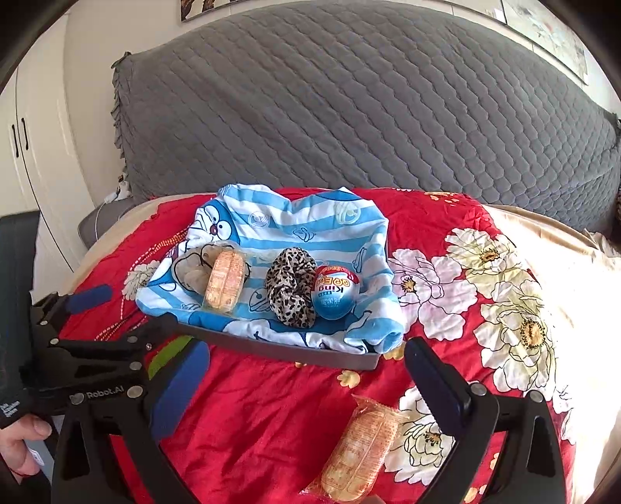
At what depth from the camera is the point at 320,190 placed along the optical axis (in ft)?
1.695

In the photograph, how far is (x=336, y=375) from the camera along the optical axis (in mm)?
220

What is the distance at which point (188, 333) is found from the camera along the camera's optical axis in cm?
25.5

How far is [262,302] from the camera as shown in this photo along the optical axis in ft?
0.970

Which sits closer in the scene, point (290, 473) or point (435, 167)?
point (290, 473)

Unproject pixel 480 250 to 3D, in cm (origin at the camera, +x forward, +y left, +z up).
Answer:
(30.3, -27.1, 3.3)

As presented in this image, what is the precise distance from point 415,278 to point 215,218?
0.333 meters

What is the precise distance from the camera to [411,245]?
1.124 ft

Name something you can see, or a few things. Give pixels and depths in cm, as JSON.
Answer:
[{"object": "wrapped snack", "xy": [359, 450], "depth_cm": 14.1}]

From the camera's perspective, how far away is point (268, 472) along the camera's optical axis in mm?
148

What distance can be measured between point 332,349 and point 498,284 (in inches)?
9.85

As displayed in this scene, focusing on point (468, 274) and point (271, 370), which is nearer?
point (271, 370)

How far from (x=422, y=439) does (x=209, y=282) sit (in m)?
0.282

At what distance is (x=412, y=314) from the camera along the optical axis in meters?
0.252

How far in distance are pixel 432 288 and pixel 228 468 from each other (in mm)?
306

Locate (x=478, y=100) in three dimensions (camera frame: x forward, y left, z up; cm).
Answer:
(37.0, -43.5, 43.7)

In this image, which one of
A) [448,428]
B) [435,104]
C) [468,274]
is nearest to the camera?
[448,428]

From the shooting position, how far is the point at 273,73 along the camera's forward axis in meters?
0.439
